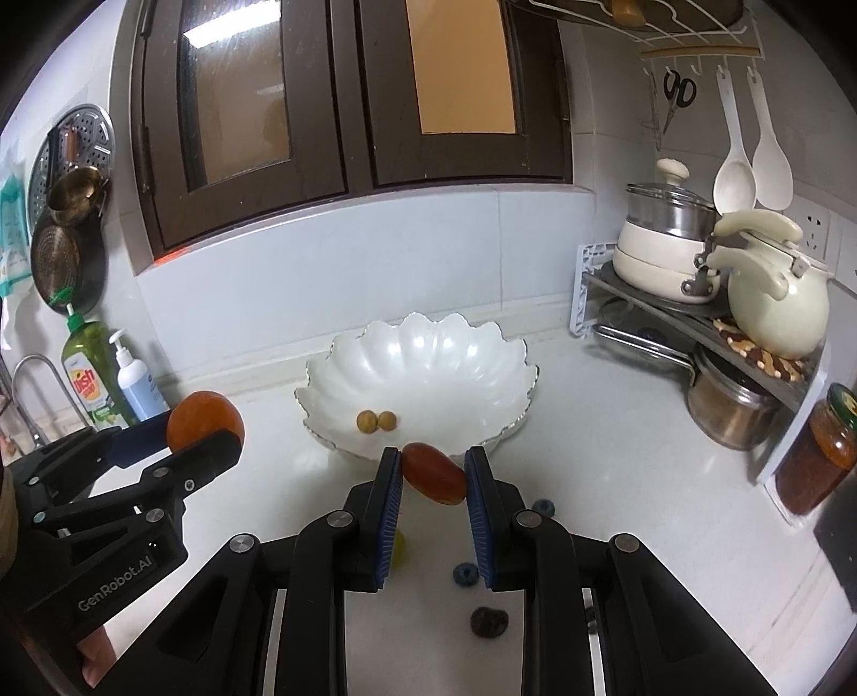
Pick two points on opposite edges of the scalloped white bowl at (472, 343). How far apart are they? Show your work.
Real span: about 28.1 cm
Opposite edges: (294, 391), (537, 381)
Apparent span = sqrt((537 - 294)^2 + (391 - 381)^2) = 243 px
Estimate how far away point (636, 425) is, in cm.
36.1
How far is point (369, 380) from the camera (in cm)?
47.0
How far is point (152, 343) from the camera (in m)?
0.417
